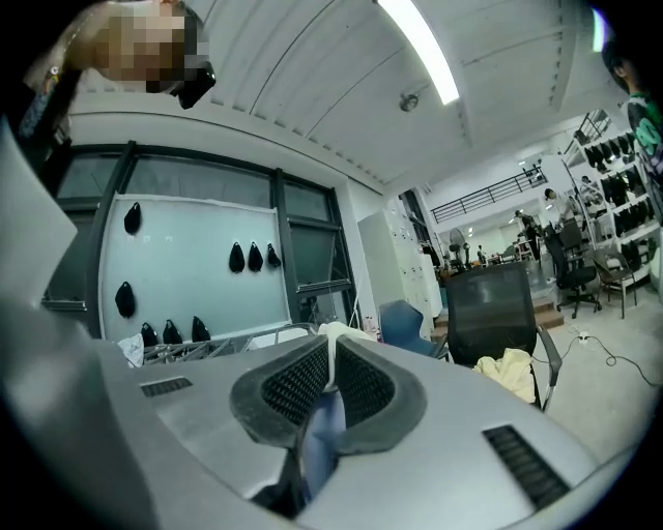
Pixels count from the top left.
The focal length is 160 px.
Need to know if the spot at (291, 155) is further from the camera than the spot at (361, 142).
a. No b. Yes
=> a
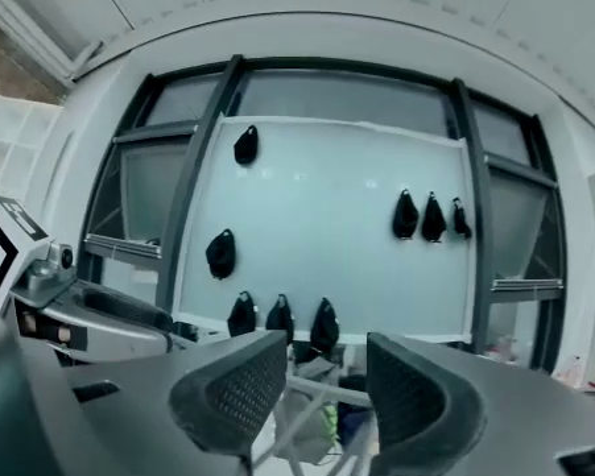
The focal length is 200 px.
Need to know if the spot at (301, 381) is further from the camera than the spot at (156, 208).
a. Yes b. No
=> b
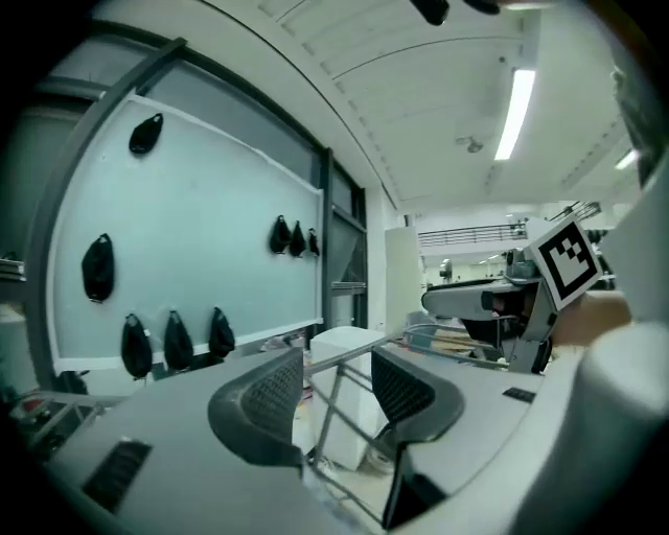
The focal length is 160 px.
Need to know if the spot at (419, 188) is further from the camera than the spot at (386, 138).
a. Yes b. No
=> a
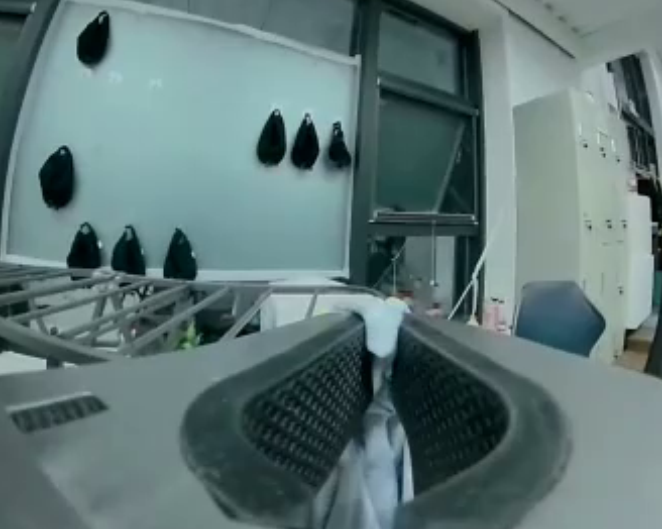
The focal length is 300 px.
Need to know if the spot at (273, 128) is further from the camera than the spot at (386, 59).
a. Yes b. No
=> b
